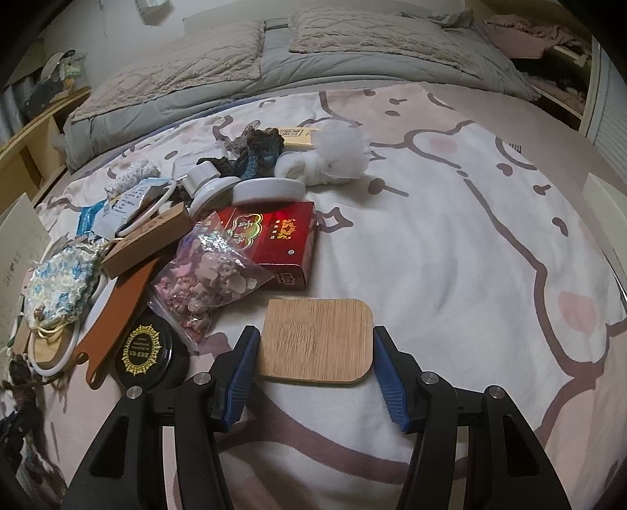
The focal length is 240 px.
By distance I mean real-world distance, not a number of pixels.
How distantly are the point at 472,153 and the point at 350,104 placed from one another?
0.214 meters

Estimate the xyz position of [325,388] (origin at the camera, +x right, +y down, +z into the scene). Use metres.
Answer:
(0.005, 0.054, 0.102)

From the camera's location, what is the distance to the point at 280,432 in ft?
0.296

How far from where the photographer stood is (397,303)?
0.124 m

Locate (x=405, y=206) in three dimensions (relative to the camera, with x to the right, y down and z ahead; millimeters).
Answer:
(68, -48, 171)

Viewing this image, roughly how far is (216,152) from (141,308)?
0.213 meters

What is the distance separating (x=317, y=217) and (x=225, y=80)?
0.636 metres

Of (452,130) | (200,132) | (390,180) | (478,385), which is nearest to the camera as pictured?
(478,385)

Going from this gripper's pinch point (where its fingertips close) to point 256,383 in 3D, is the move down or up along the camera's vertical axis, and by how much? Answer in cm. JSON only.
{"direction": "down", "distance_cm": 1.8}

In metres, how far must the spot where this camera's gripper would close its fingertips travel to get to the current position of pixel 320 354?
0.022

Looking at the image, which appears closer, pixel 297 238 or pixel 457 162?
pixel 297 238

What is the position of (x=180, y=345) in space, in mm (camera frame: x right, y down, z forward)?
(-73, 41, 113)

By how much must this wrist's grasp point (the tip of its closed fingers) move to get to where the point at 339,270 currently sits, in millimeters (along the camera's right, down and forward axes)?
(13, -36, 12)

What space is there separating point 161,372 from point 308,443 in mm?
79

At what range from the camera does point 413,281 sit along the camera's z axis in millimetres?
131

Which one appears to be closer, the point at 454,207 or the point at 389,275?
the point at 389,275

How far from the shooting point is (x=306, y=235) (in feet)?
0.433

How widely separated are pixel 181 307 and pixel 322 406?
0.304 ft

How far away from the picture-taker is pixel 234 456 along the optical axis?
0.083m

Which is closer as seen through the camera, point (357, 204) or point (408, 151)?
point (357, 204)

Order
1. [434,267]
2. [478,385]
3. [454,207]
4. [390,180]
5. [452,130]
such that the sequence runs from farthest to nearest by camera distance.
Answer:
[452,130] > [390,180] > [454,207] > [434,267] > [478,385]

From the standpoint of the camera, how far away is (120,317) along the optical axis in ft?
0.359

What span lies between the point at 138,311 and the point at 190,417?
9.4cm

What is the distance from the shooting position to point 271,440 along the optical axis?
8.8cm

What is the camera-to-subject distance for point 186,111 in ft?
1.642

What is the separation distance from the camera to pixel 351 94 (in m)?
0.334

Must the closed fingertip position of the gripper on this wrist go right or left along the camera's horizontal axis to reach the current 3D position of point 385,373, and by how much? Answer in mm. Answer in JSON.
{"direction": "right", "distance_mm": 28}
